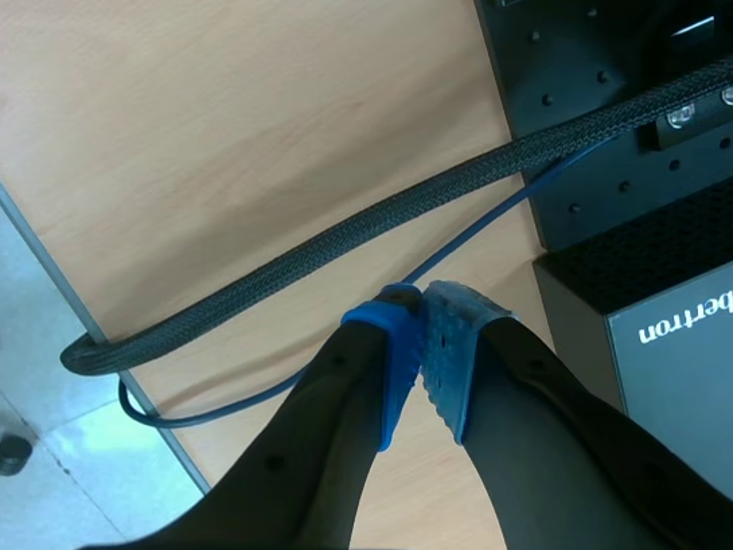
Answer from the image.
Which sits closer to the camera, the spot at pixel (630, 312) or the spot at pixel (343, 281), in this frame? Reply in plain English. The spot at pixel (630, 312) is nearer.
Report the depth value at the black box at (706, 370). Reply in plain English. Depth: 24.6 centimetres.
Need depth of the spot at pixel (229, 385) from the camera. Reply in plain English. About 29.5 centimetres from the camera.
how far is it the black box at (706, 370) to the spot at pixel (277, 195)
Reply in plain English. approx 22.3 centimetres
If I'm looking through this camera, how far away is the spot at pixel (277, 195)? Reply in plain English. It's roughly 26.3 centimetres from the lens.
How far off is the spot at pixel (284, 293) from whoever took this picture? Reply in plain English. I'd say 28.2 centimetres.
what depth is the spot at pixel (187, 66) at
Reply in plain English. 23.8 centimetres from the camera.
